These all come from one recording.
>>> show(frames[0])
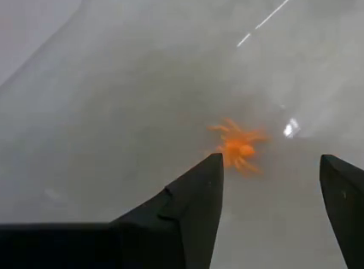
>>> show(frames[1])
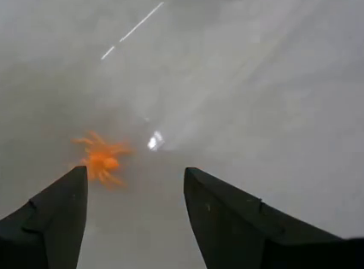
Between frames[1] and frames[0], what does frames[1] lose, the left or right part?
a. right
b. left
b. left
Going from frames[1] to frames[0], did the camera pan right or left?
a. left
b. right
a. left
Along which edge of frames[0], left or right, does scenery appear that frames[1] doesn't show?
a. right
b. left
b. left
